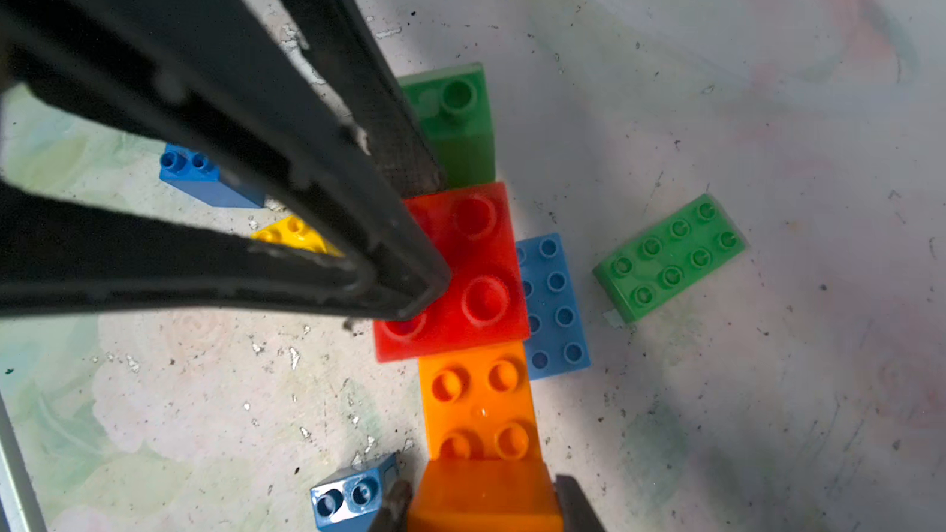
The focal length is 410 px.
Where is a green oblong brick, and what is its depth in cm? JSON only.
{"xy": [670, 255], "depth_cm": 20.1}
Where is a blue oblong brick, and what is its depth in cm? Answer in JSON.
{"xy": [553, 303], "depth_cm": 20.0}
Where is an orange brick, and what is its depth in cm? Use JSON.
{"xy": [484, 528], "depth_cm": 7.6}
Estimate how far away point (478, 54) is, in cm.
25.4
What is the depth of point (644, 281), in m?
0.200
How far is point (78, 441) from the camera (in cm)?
22.0
